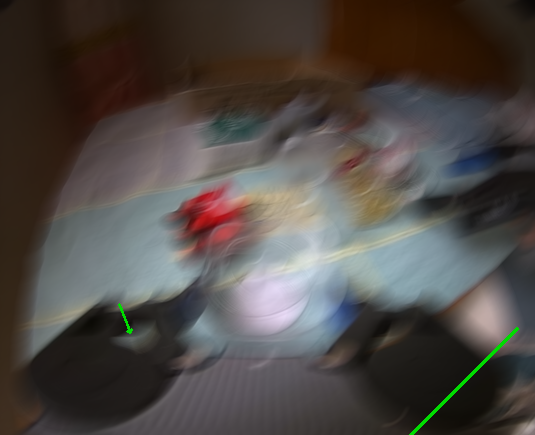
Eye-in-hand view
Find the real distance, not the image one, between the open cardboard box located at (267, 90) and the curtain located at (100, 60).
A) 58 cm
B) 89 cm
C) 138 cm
A
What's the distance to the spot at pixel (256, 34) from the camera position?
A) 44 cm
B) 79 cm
B
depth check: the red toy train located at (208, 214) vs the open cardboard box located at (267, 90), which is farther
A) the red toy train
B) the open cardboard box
B
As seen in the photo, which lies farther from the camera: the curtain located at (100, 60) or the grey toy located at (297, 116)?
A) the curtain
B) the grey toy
A
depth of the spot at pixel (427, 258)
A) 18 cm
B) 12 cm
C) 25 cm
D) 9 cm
A
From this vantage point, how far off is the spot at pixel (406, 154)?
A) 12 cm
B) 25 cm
B
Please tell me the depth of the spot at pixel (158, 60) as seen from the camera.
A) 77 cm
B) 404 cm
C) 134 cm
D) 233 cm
A
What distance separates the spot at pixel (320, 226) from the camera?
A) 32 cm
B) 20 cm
B
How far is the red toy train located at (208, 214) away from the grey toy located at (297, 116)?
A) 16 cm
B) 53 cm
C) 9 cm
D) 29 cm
A
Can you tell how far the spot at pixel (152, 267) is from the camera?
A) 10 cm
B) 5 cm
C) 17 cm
C
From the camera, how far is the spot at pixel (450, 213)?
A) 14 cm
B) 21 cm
B
